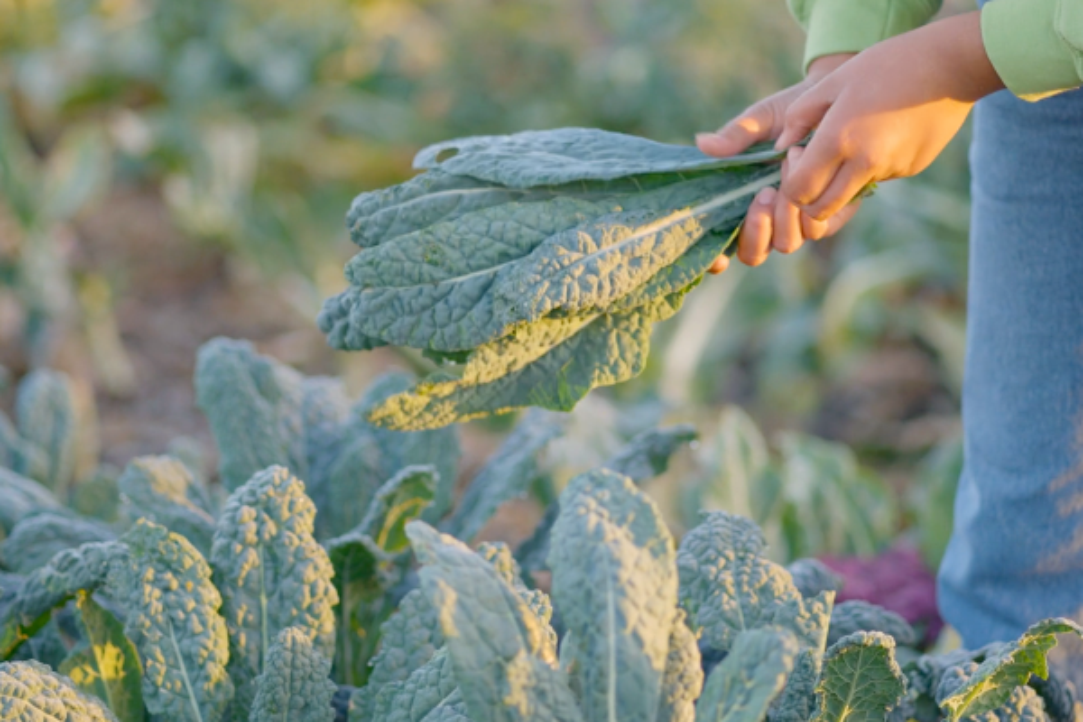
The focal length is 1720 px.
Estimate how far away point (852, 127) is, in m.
1.055
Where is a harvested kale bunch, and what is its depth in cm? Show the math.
Pixel: (533, 262)
Edge pixels: (331, 342), (778, 172)
Size in the image = sqrt((778 - 331)^2 + (342 - 172)^2) = 478 px
Actual size: about 31.0 cm
Depth = focal length * actual size / size in the image = 1720 * 31.0 / 478 = 111.5 cm
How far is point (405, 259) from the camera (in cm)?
109.8
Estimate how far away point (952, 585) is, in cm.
133.8
